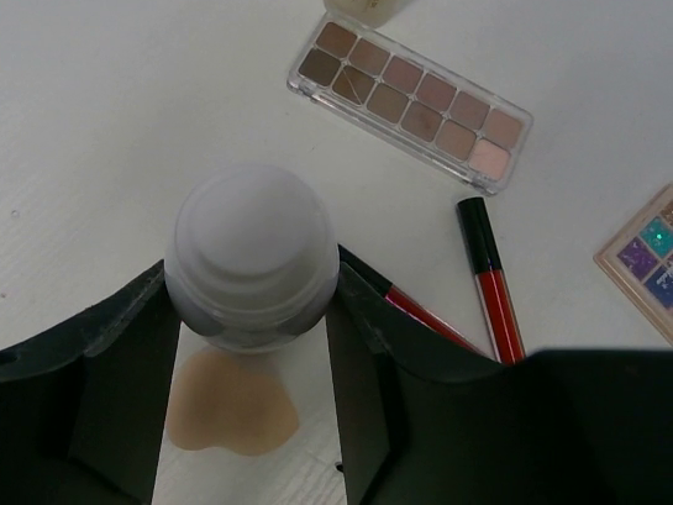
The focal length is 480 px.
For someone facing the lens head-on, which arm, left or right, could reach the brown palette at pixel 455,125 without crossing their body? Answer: Left
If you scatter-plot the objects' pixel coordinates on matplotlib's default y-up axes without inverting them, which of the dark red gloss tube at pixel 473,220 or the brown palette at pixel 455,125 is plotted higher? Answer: The dark red gloss tube
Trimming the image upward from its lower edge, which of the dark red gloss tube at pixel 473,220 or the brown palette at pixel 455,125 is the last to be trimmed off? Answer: The brown palette
